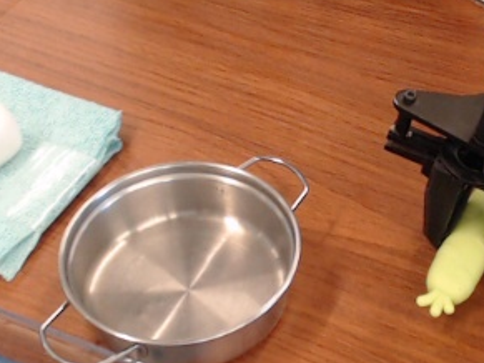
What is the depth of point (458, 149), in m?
0.416
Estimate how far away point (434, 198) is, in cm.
42.8
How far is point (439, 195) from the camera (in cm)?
42.6
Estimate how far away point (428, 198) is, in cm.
43.0
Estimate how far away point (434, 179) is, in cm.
42.0
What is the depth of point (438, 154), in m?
0.417
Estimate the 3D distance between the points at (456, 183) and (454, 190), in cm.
0.4
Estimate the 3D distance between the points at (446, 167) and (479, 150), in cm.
1.8
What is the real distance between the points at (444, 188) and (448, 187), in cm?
0.2
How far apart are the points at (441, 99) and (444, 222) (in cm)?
5.5
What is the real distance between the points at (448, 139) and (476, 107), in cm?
1.7
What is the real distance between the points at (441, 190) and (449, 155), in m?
0.016
